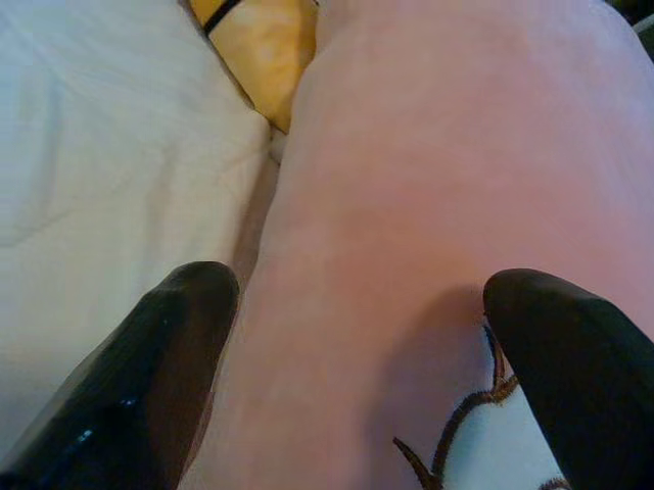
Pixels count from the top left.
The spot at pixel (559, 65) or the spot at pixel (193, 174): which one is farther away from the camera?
spot at pixel (193, 174)

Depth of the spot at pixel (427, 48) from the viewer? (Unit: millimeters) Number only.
182

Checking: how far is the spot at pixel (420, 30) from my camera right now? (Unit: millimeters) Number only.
190

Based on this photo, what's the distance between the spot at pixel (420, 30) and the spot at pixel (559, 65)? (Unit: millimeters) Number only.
63

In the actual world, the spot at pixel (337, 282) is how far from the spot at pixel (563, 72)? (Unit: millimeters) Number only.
141

